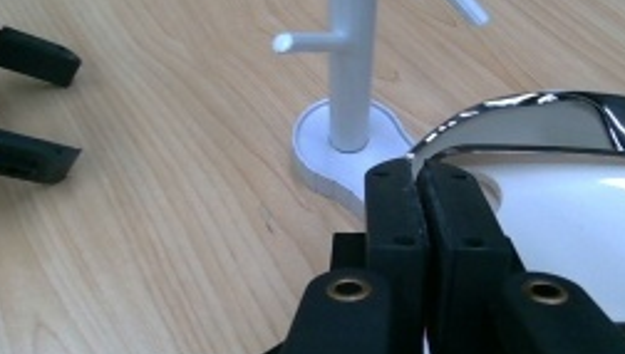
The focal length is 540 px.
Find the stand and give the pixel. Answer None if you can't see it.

x=350, y=40

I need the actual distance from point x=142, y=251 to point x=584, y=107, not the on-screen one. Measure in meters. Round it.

approximately 0.20m

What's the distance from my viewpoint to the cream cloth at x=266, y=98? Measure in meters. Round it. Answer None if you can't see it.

None

